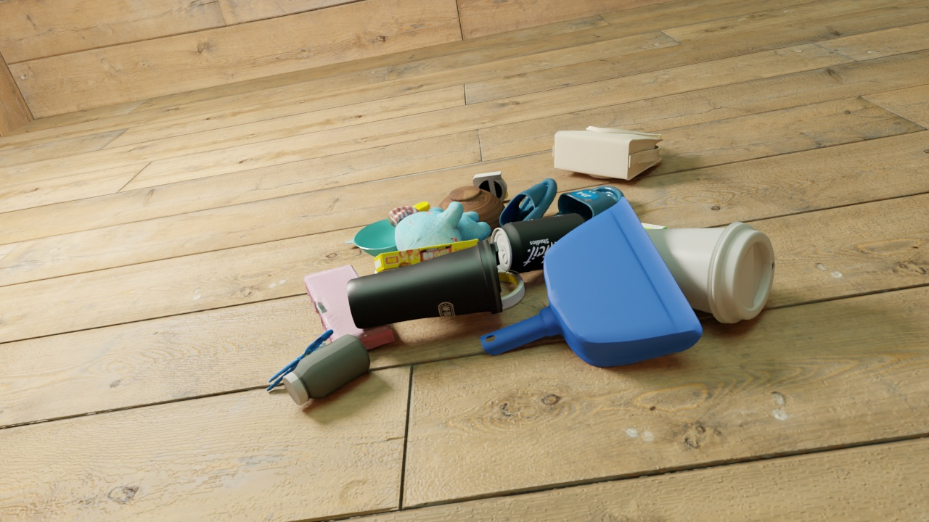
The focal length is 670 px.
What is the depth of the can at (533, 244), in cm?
104.6
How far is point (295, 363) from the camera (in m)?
0.920
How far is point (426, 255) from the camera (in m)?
1.004
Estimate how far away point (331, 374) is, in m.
0.861
